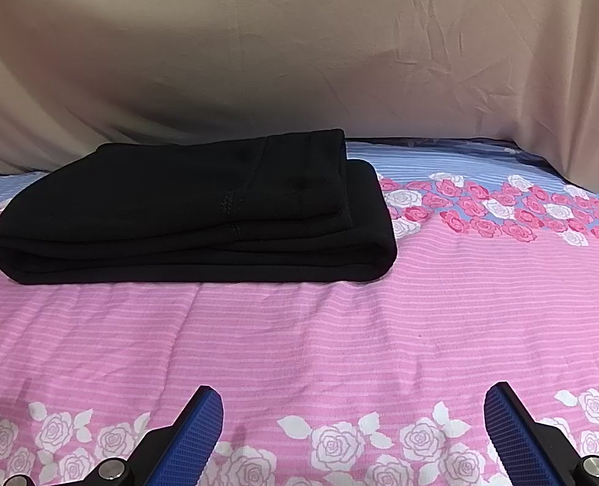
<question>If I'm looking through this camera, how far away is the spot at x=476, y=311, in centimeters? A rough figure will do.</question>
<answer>About 22 centimeters</answer>
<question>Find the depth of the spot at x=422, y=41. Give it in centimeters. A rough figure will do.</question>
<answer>About 33 centimeters</answer>
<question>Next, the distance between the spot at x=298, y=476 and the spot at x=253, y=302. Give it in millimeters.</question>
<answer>About 119 millimeters</answer>
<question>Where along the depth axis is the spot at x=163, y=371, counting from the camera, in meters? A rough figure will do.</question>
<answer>About 0.18 meters</answer>
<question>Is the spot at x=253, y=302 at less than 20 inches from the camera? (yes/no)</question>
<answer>Yes</answer>
